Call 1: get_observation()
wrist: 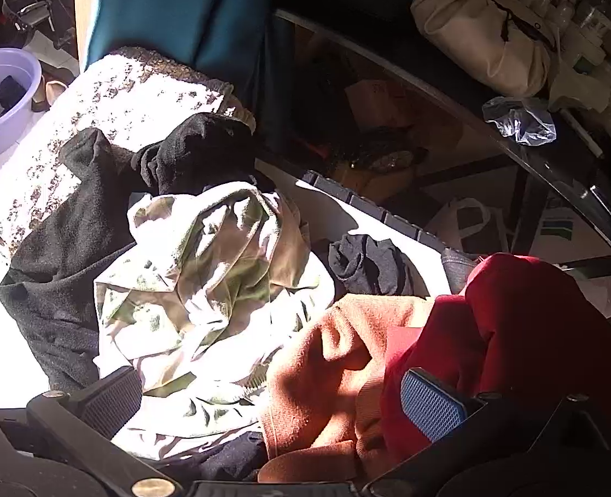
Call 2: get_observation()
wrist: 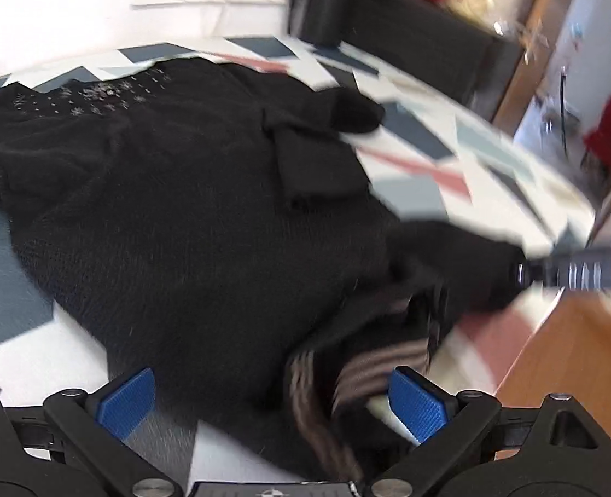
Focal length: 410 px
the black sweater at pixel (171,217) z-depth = 24.4 cm
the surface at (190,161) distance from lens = 28.7 cm
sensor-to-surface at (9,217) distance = 21.0 cm
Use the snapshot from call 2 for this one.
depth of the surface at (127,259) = 21.0 cm
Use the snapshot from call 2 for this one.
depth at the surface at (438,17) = 58.8 cm
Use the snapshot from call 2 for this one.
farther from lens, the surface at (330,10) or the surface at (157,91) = The surface at (330,10)
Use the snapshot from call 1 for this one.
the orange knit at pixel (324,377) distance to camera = 36.9 cm
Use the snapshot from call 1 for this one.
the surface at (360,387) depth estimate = 37.0 cm
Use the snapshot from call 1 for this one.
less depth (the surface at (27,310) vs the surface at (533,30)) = The surface at (27,310)
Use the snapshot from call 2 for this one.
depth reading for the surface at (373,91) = 53.3 cm
